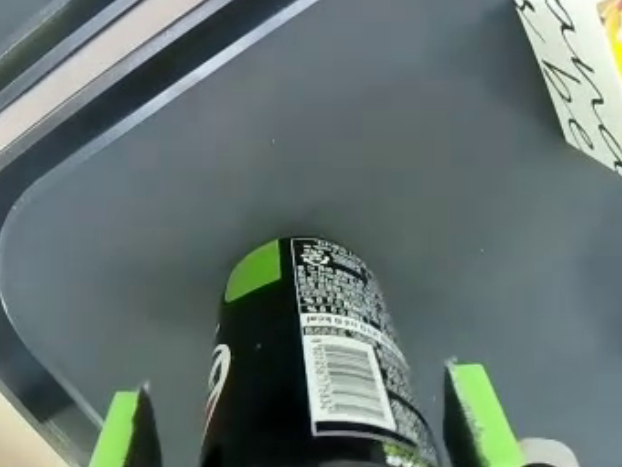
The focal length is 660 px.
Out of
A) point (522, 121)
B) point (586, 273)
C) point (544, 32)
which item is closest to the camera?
point (544, 32)

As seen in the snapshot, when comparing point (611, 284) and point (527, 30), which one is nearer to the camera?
point (527, 30)

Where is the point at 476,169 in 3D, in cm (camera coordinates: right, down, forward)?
(5.3, -2.0, 20.7)

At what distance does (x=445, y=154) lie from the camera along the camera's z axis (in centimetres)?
20.5

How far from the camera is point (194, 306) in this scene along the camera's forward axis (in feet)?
0.715

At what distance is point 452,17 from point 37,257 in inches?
6.05

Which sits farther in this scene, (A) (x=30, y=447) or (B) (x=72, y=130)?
(A) (x=30, y=447)

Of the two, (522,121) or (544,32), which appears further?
(522,121)

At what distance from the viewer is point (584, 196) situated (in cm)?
21.4

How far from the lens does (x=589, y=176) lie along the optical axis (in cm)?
21.1

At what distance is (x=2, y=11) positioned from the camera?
0.584ft

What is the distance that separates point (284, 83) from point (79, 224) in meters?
0.080

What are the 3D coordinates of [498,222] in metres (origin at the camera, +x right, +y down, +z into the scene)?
(0.062, -0.003, 0.215)

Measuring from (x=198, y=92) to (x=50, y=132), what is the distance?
4.9 centimetres

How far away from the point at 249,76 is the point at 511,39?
0.266ft

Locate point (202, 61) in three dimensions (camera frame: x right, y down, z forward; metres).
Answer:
(-0.032, -0.051, 0.189)

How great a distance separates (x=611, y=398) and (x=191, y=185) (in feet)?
0.609

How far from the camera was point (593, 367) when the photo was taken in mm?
240

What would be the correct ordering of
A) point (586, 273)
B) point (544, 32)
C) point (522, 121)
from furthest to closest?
point (586, 273) > point (522, 121) > point (544, 32)

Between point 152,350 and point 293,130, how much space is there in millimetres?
91

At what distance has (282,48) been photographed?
0.621 ft

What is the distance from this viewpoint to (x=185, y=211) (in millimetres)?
206

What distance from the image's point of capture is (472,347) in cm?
23.2
